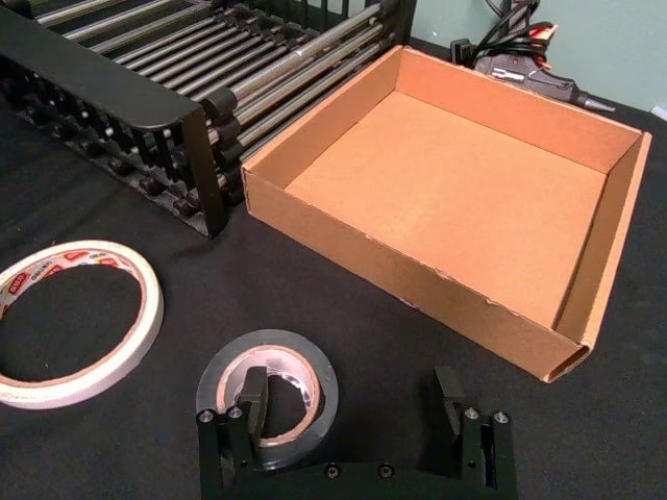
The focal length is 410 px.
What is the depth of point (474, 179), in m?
0.302
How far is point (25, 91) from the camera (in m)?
0.308
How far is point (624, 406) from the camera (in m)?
0.202
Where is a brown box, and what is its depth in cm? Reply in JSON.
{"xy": [475, 195], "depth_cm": 29.1}
